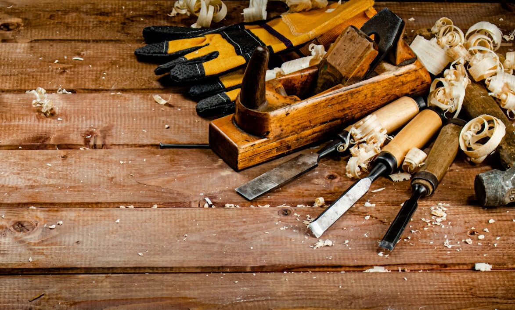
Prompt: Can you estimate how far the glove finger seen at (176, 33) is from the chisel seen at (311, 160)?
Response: 0.245 metres

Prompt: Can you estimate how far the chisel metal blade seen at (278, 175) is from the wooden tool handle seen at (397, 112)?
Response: 0.152 metres

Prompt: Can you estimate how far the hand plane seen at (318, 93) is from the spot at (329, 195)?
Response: 0.114 metres

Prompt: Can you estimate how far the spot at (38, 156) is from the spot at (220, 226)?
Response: 0.203 metres

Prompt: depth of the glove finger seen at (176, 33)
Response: 0.975 metres

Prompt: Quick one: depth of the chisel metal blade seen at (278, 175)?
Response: 0.828 metres

